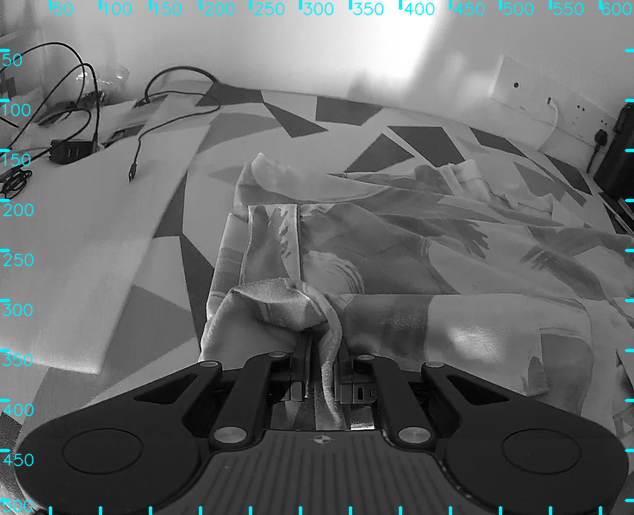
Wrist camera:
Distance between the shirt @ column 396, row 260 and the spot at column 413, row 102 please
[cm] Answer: 40.5cm
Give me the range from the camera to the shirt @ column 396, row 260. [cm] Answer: 20.9cm
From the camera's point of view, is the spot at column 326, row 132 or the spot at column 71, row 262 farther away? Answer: the spot at column 326, row 132
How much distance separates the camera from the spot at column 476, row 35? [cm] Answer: 37.8cm
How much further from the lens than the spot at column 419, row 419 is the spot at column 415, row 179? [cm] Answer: 23.6cm
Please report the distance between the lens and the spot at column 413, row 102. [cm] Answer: 48.6cm
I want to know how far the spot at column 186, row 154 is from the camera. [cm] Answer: 32.5cm
